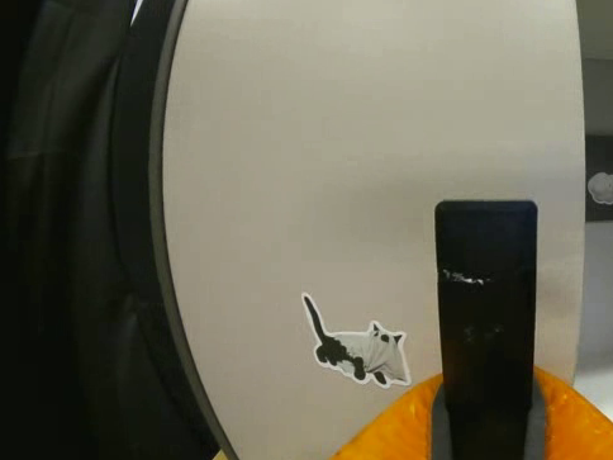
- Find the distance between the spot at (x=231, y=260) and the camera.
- 24.7 centimeters
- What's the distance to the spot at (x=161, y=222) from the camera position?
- 26.2 centimeters
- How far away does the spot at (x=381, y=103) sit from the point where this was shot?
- 18.9 centimeters
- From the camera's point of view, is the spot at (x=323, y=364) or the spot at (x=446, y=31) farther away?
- the spot at (x=323, y=364)
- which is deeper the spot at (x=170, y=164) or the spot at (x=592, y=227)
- the spot at (x=592, y=227)
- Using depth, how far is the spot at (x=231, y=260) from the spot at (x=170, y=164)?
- 8.2 centimeters
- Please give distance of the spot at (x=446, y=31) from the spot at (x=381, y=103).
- 5.3 centimeters
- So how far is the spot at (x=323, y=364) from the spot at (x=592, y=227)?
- 31.1 centimeters
